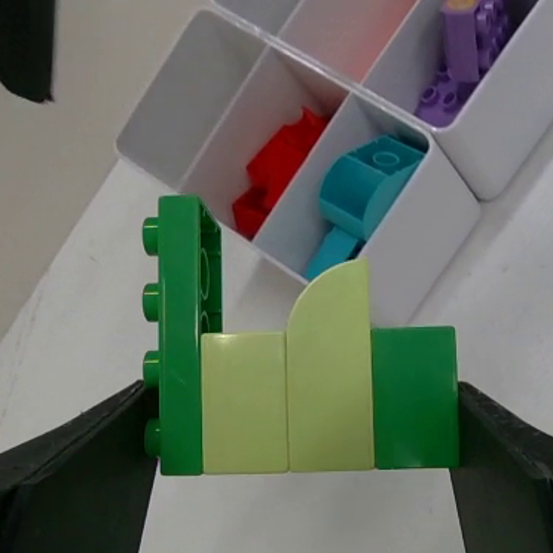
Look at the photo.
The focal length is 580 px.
For the yellow-green brick at (241,366) to end up at the green brick at (414,359), does it shift right or left?
A. right
B. left
=> A
From this view, does the green brick at (414,359) appear wider than 3.7 cm?
A. Yes
B. No
=> B
